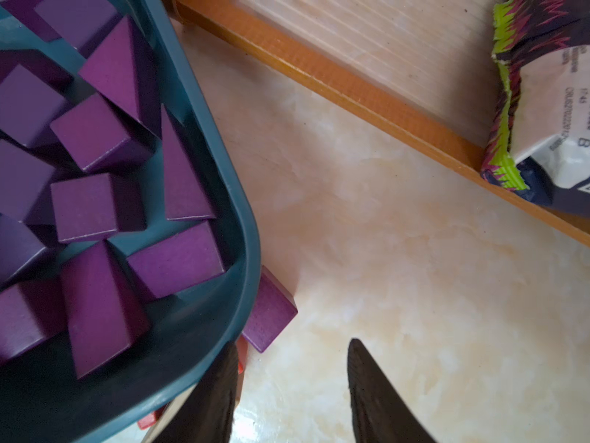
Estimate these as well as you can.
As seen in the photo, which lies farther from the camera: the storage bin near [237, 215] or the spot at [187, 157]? the spot at [187, 157]
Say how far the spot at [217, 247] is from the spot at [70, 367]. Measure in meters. 0.102 m
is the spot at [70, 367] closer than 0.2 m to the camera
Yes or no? yes
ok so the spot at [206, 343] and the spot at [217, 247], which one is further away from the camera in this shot the spot at [217, 247]
